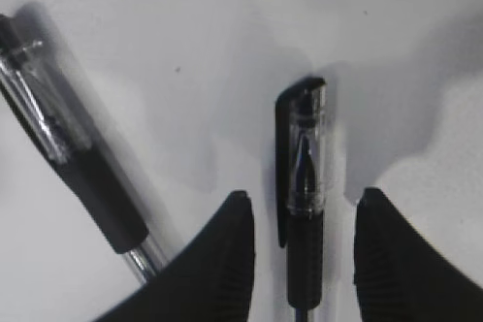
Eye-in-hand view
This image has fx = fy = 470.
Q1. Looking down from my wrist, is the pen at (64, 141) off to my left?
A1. Yes

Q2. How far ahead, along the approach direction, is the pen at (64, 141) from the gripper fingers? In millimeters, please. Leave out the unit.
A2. 9

